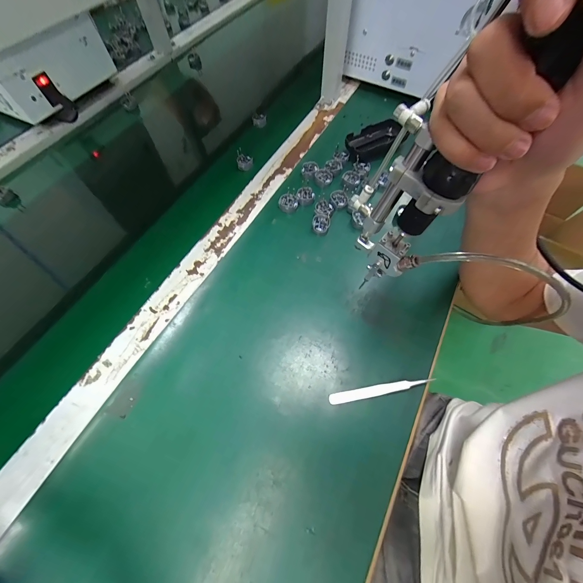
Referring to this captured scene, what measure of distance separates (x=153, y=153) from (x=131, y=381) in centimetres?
66.1

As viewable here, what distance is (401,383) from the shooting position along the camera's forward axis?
0.289 meters

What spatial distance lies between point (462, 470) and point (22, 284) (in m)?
1.346

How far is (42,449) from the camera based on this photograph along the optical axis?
0.273 metres

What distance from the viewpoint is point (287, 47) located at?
2.371 ft

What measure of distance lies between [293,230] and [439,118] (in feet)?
0.861

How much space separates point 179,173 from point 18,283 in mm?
705

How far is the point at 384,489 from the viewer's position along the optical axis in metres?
0.260

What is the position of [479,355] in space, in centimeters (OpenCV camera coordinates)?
(68.7, 23.5, 99.4)

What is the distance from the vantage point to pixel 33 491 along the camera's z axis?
0.260 metres

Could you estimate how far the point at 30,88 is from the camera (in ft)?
1.587

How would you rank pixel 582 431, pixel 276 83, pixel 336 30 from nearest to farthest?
pixel 582 431 → pixel 336 30 → pixel 276 83

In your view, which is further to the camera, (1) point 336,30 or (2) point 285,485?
(1) point 336,30

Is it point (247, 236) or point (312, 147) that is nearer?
point (247, 236)

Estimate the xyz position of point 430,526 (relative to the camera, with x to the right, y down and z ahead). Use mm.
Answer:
(182, 308, 356)

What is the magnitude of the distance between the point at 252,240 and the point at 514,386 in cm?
112.4

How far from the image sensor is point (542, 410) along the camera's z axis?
28.1 centimetres

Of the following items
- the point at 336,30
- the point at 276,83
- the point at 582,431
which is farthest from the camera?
the point at 276,83

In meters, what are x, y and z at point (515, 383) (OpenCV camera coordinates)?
(0.807, 0.332, 0.980)

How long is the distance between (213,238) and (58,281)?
1002 millimetres

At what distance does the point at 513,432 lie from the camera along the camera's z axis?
0.304m

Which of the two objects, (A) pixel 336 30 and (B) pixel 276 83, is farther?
(B) pixel 276 83

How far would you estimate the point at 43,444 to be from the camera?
0.275 metres
